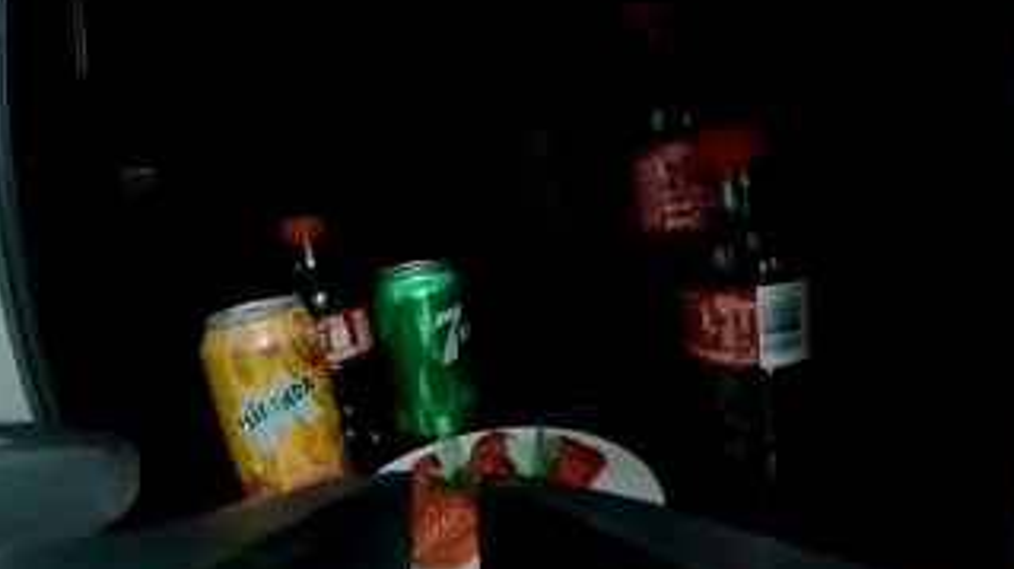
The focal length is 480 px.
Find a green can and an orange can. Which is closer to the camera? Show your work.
Green can: at (427, 344), depth ~ 30.2 cm
Orange can: at (271, 395), depth ~ 22.4 cm
Comparison: 22.4 < 30.2
Closer: orange can
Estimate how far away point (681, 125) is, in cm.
22.8
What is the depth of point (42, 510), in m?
0.089
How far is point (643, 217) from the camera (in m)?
0.245
